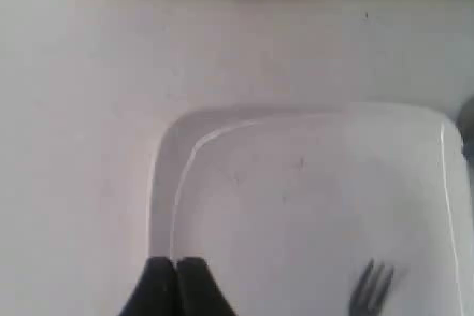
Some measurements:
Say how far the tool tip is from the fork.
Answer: Roughly 11.2 in.
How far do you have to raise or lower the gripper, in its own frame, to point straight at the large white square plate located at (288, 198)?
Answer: It's 3.3 in down in the gripper's frame.
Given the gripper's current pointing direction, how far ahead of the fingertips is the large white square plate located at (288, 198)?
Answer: The large white square plate is 9.1 in ahead.
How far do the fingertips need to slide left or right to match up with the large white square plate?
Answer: Estimate: 3.2 in right.
